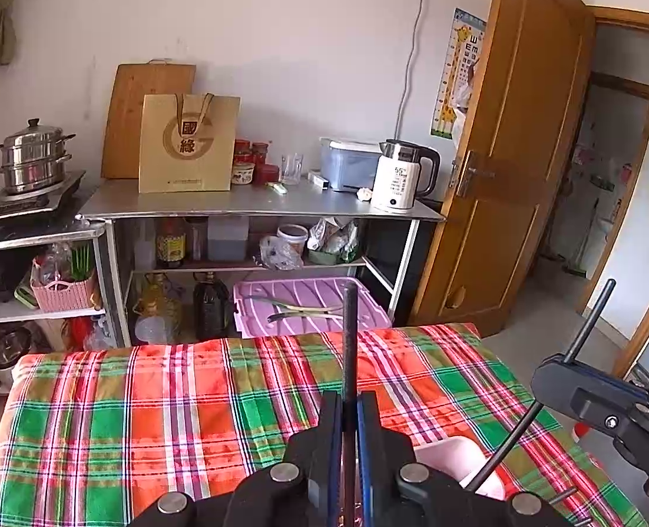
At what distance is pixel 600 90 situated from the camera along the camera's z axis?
2.296m

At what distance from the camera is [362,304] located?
1377mm

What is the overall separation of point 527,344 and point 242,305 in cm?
167.5

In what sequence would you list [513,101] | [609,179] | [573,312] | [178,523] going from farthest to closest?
[609,179] → [573,312] → [513,101] → [178,523]

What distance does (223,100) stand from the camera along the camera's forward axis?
1025 mm

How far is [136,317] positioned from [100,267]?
38.6 centimetres

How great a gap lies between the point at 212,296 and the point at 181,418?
1.117 m

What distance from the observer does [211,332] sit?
1502mm

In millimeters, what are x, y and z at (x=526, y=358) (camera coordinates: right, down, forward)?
(1150, 517, 1779)

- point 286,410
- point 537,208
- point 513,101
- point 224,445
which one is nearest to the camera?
point 224,445

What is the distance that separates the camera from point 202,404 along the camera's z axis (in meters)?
0.399

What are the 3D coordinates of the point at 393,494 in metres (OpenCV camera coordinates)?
(0.015, 0.051, 0.068)

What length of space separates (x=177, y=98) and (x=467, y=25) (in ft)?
4.444

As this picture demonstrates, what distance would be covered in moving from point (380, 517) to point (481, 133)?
1357mm

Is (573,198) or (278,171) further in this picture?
(573,198)

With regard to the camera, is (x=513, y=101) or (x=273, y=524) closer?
(x=273, y=524)

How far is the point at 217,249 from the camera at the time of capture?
1369mm

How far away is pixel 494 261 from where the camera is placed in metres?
1.580

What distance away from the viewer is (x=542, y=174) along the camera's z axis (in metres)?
1.456

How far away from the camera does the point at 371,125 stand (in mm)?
1501

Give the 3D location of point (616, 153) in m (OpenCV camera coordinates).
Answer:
(2.763, -1.186, 2.547)

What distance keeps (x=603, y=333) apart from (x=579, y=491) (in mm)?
2641

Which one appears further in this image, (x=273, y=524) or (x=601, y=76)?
(x=601, y=76)
